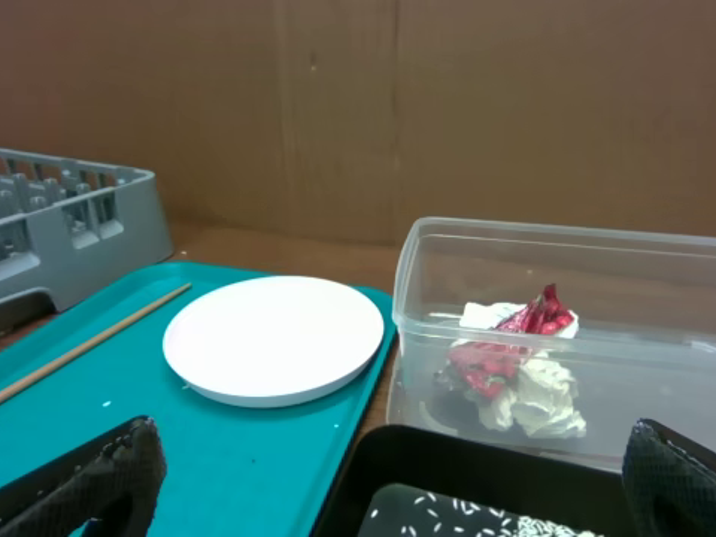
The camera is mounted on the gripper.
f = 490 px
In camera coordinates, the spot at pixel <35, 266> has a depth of 473 millimetres.
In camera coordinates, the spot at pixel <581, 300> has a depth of 438 millimetres.
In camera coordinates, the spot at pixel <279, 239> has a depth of 675 millimetres.
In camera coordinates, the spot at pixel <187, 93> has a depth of 645 millimetres.
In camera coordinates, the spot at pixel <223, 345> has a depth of 429 millimetres.
